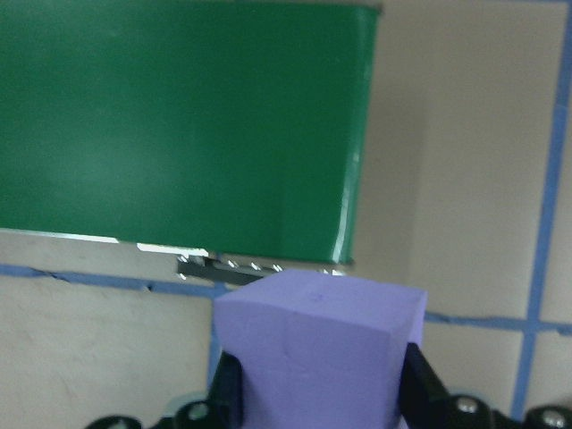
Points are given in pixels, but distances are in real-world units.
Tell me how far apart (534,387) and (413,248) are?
0.144 metres

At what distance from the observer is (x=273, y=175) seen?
0.249 m

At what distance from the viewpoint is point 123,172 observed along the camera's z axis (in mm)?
255

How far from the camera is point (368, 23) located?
0.238 metres

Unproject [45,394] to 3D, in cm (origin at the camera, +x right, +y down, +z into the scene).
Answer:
(-21.4, 15.8, 36.0)

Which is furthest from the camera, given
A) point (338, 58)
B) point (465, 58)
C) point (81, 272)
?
point (81, 272)

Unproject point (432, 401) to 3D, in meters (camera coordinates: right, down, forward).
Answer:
(0.039, 0.052, 0.114)

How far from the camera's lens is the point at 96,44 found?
0.249 metres

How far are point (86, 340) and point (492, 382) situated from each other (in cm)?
33.2

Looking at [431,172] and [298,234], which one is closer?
[298,234]

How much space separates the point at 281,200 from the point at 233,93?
0.070 metres

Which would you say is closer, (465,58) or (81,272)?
(465,58)

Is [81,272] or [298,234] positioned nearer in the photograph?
[298,234]

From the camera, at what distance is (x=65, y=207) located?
0.260 metres

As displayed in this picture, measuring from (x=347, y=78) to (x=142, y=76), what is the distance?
0.122 m

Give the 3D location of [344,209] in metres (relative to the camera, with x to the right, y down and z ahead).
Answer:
(0.033, -0.003, 0.248)

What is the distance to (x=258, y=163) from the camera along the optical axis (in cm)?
24.9

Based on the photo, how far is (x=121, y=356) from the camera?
348mm

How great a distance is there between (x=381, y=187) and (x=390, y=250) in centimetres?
4.9

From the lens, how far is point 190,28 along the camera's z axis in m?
0.243

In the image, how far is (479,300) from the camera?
1.032 ft

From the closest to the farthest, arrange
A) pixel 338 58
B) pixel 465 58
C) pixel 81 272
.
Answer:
pixel 338 58, pixel 465 58, pixel 81 272

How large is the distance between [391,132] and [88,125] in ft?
0.678
